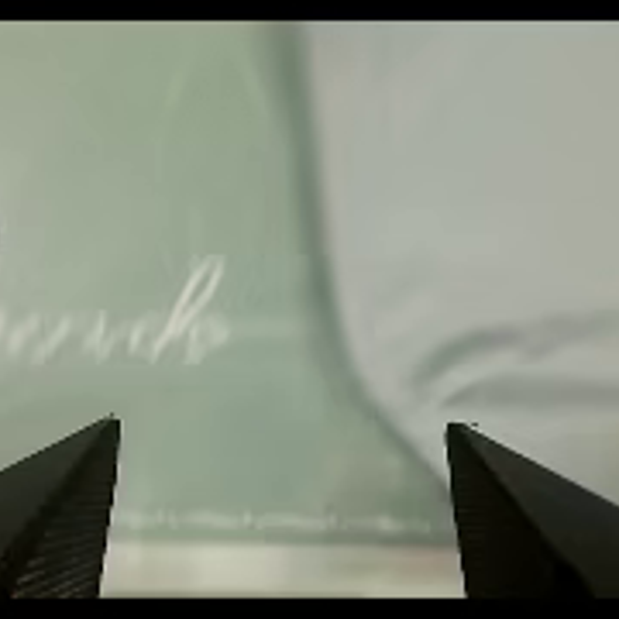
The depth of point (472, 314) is 27.6cm.
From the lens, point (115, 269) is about 25.6cm away.
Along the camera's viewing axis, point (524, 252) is 25.9cm out.
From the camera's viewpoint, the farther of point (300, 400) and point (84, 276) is point (300, 400).
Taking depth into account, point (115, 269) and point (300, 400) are 8.5cm apart.
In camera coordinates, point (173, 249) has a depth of 25.2cm.
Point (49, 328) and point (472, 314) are 14.0cm apart.
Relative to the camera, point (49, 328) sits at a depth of 26.9cm.
